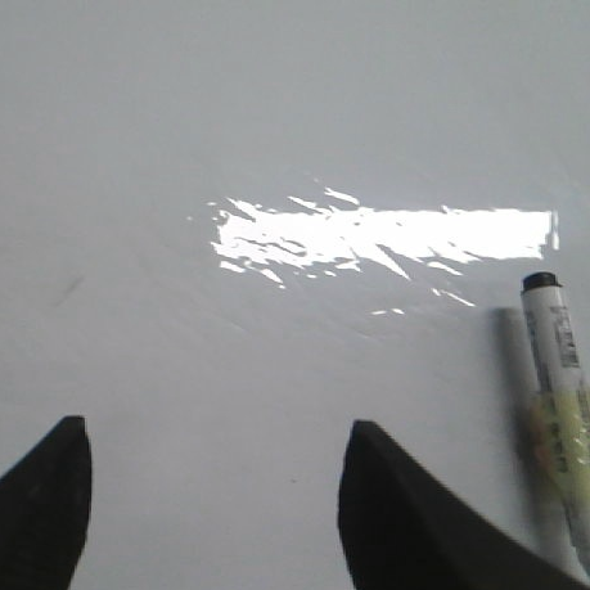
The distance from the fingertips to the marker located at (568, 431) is 0.185 metres.
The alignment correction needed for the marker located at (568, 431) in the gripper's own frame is 0.134 metres to the right and 0.066 metres down.
